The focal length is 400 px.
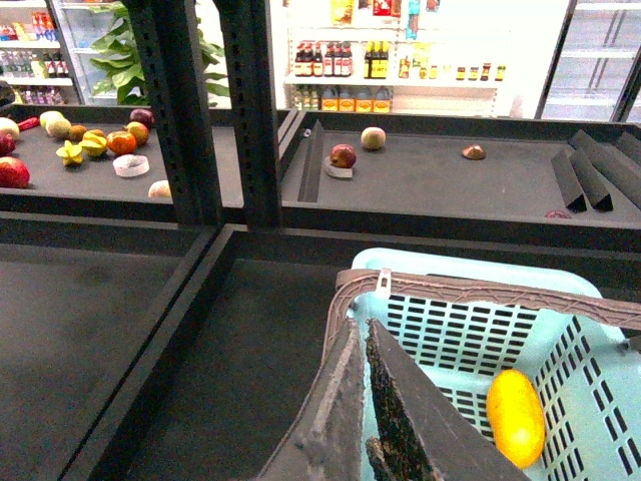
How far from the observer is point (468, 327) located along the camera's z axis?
1.721 feet

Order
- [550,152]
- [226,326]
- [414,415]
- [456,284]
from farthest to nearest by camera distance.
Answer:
[550,152], [226,326], [456,284], [414,415]

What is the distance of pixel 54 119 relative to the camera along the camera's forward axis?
1439 millimetres

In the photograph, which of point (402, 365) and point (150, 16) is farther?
point (150, 16)

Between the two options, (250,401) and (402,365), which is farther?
(250,401)

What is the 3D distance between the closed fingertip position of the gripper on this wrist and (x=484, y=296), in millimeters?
222

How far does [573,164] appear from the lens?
115.5 centimetres

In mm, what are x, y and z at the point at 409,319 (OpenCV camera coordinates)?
(121, 100, 543)

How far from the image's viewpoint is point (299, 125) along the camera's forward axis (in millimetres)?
1418

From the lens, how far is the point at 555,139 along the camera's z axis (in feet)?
4.572

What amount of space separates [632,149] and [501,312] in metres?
1.149

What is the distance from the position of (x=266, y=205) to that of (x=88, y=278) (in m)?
0.378

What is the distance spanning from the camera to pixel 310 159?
1.243 meters

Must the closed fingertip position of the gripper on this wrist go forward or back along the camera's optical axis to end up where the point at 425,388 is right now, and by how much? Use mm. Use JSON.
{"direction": "back", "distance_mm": 32}

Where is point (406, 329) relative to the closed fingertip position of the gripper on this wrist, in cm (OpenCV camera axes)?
(10.9, 9.3, 44.7)

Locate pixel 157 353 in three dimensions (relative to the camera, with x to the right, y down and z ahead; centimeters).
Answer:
(-22.3, 14.8, 54.8)

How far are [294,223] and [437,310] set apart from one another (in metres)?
0.441

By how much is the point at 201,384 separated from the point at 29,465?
0.215 meters

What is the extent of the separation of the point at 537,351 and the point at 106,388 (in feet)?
1.808

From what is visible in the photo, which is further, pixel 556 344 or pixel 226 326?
pixel 226 326

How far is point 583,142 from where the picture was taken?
129.8cm

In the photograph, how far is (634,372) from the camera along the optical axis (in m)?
0.356

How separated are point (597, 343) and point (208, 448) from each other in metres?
0.465

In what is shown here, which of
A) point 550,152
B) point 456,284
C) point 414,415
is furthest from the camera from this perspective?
point 550,152

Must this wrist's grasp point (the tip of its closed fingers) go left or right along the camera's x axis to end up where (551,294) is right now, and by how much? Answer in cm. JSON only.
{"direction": "right", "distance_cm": 15.9}

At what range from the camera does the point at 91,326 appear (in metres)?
0.674

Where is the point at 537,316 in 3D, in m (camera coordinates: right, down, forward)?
(0.271, 0.088, 0.496)
